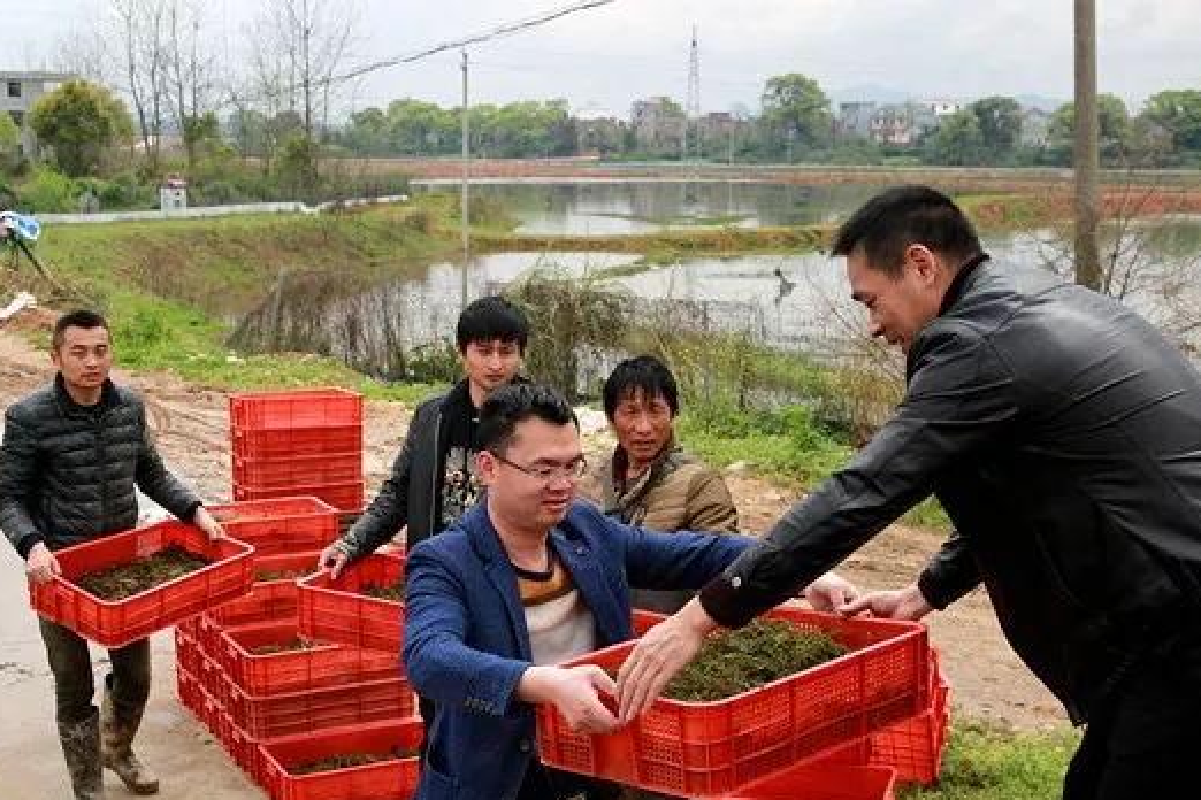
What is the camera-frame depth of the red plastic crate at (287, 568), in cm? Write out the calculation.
Edges: (253, 571), (318, 564)
Actual size across the view ≈ 27.0 cm
Size in the image = sqrt((318 - 253)^2 + (571 - 564)^2) = 65 px
Focal length ≈ 1600 px
Distance from the camera = focal length * actual size / size in the image = 1600 * 27.0 / 65 = 664.6 cm
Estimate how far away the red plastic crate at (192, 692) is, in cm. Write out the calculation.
Edges: (182, 661), (205, 723)
Actual size across the view ≈ 28.7 cm
Size in the image = sqrt((205 - 182)^2 + (723 - 661)^2) = 66 px
Distance from the camera = focal length * actual size / size in the image = 1600 * 28.7 / 66 = 695.8 cm
